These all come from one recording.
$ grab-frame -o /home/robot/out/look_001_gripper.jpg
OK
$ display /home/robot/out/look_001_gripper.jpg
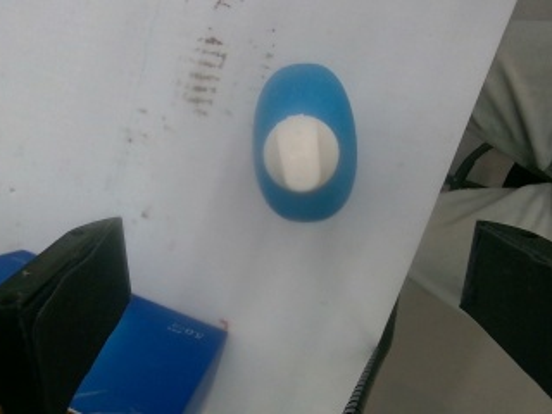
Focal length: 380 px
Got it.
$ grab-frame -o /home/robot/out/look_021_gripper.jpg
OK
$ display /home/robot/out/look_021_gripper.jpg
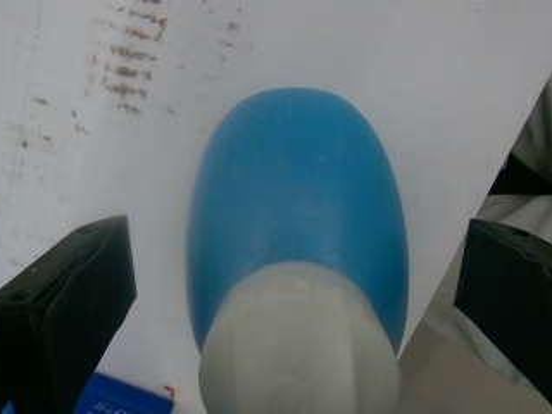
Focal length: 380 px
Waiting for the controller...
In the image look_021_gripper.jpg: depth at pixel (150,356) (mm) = 275
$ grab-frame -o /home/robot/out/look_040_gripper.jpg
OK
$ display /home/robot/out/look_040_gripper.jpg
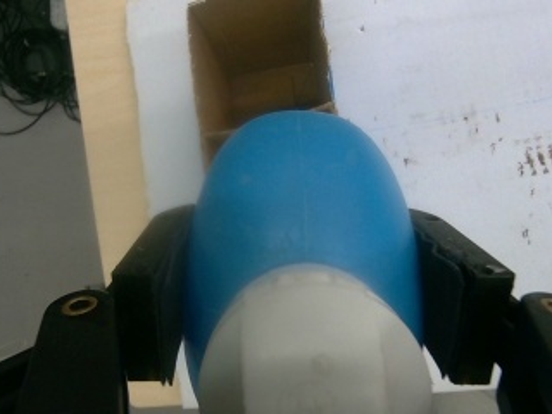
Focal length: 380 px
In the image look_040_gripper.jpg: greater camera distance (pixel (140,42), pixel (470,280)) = pixel (140,42)
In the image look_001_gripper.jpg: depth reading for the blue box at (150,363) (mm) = 290
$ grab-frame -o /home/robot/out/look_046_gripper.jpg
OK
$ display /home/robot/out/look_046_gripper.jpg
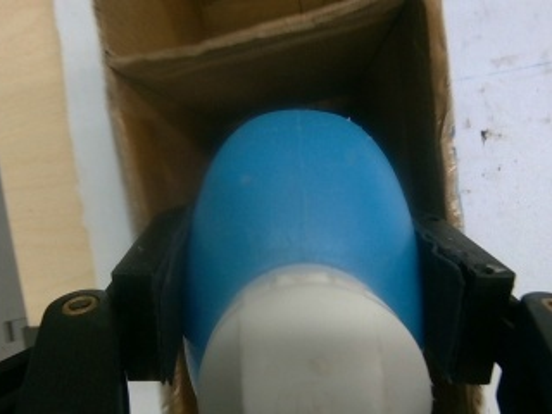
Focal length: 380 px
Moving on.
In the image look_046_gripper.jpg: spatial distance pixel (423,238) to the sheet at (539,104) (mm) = 235
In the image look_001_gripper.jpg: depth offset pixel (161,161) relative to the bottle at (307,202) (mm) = 189
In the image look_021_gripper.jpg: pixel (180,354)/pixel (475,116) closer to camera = pixel (475,116)
